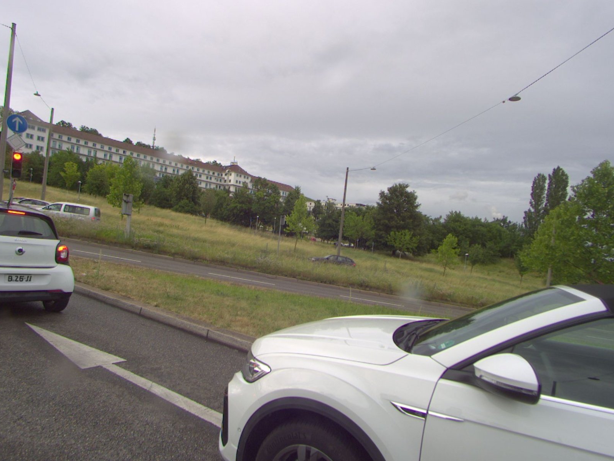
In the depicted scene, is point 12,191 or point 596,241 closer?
point 596,241

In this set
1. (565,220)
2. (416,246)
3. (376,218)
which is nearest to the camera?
(565,220)

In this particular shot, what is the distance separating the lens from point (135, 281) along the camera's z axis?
369 inches

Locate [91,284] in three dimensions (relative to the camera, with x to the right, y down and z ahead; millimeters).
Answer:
(-4490, 1085, 7626)

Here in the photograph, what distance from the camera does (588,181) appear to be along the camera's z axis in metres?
28.3

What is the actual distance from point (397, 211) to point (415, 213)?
12.3 feet

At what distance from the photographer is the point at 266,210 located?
7923 cm

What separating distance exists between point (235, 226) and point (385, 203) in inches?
1228

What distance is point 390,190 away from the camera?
80.4m

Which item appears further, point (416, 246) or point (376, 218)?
point (376, 218)

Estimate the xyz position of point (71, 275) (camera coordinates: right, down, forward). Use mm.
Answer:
(-3533, 649, 5482)

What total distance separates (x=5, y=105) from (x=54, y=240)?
83.6 feet

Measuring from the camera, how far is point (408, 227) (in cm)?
7529

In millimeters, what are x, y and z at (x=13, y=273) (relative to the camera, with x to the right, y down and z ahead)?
(-3857, 541, 4762)

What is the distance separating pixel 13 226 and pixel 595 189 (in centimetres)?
3198

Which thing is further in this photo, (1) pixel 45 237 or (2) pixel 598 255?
(2) pixel 598 255

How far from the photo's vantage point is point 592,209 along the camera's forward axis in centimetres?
2690

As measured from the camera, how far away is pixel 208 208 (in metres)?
63.4

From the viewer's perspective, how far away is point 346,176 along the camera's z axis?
1706 inches

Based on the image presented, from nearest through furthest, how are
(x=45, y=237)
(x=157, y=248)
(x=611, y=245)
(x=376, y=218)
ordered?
(x=45, y=237) < (x=157, y=248) < (x=611, y=245) < (x=376, y=218)

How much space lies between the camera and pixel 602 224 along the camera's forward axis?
91.0 feet

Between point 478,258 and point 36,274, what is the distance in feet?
247

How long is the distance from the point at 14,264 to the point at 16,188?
69.5 metres
